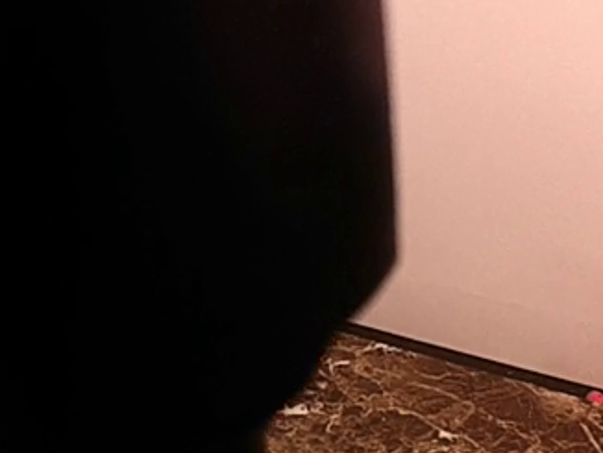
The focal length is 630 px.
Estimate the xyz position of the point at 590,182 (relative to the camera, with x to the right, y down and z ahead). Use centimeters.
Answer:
(17.5, -2.8, 35.7)

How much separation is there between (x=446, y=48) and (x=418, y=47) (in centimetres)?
1.8

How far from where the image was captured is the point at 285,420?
37.9cm

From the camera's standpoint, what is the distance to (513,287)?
413 millimetres

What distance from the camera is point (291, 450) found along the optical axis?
35.8cm

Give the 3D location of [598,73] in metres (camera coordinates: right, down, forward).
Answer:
(0.169, -0.088, 0.328)

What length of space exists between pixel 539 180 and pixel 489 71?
7.3 centimetres

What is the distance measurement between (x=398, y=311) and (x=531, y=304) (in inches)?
4.05

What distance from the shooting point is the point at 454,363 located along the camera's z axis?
0.418 m

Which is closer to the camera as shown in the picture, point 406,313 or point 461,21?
point 461,21

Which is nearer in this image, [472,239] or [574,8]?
[574,8]

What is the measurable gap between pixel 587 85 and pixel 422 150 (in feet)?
0.378

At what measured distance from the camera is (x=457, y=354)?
45.6cm

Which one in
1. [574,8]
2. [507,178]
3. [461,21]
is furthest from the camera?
[507,178]

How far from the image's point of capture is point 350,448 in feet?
1.169

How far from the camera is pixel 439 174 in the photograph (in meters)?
0.406

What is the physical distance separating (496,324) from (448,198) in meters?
0.099

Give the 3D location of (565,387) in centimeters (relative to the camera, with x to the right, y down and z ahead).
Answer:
(18.7, 11.0, 41.2)

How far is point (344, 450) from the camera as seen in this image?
35.5 cm

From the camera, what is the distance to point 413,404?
0.387 meters

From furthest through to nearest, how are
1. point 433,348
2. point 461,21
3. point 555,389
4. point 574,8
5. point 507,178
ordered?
point 433,348 > point 555,389 > point 507,178 > point 461,21 > point 574,8

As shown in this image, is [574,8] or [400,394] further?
[400,394]

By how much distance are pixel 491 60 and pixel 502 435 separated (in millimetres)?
223
